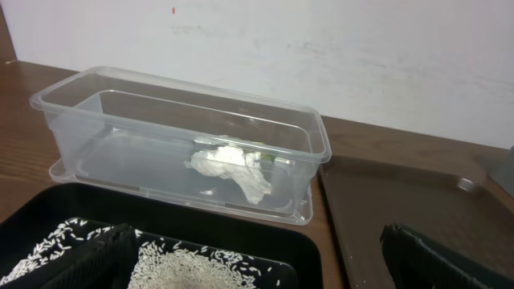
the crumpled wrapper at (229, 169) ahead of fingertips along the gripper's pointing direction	18 cm
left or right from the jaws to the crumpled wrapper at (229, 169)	left
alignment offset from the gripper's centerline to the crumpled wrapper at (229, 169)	3 cm left / 8 cm down
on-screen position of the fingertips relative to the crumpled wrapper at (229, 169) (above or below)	below
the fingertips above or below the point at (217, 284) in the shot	above
